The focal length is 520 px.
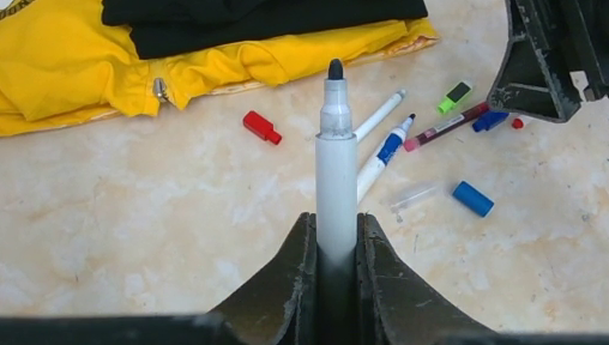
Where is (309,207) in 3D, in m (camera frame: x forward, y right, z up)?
(0.404, 0.005, -0.027)

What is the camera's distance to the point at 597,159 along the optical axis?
16.88 inches

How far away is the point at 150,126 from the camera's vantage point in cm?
43.2

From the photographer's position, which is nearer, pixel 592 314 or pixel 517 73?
pixel 517 73

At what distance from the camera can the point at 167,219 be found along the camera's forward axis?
397mm

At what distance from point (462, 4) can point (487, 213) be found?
22.4 cm

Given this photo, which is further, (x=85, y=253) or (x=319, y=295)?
(x=85, y=253)

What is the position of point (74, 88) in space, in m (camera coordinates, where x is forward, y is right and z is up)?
(0.412, -0.177, 0.066)

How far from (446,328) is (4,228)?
1.301ft

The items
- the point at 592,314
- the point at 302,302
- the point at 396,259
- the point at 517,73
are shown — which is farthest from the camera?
the point at 592,314

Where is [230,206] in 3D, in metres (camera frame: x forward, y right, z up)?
(0.403, -0.056, -0.026)

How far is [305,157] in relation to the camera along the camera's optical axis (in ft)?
1.387

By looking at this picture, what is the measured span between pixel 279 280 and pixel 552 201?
37.5 cm

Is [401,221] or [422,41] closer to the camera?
[401,221]

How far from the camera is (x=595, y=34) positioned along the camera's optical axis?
294 mm

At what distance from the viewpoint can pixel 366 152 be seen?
1.397 feet

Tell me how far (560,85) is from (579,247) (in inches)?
5.82

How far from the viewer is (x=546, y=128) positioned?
17.38 inches

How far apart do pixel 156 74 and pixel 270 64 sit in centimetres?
9.3

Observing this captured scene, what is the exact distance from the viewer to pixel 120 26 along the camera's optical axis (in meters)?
0.443

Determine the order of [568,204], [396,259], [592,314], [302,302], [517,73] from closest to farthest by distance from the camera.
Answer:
[302,302], [396,259], [517,73], [592,314], [568,204]

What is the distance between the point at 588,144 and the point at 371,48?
0.208 metres

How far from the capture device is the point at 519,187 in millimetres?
415
